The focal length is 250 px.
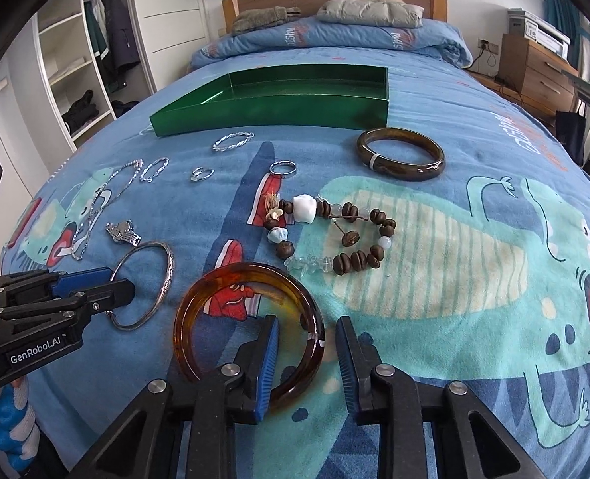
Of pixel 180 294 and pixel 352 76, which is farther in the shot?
pixel 352 76

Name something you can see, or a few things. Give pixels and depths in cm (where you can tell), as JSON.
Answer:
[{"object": "beads", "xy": [334, 234], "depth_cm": 14.0}, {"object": "amber bangle", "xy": [249, 334]}]

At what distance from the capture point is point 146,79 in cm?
113.7

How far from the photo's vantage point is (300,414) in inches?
3.33

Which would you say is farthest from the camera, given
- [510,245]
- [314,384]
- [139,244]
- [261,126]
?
[261,126]

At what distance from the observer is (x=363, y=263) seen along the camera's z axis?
12.4 cm

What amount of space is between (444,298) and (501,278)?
0.140ft

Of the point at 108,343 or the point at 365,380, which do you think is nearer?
the point at 365,380

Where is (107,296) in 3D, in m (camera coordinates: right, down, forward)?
(-0.114, 0.031, 0.114)

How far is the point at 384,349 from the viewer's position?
0.315 feet

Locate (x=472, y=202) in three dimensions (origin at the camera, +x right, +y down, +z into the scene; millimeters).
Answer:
(123, -29, 139)

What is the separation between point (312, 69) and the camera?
353mm

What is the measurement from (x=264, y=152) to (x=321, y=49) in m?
1.032

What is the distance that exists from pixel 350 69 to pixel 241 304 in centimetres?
40.3

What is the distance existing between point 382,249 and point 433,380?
7.3 centimetres

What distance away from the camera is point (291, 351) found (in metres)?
0.105

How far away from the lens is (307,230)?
145mm

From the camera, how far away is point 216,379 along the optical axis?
0.065 meters
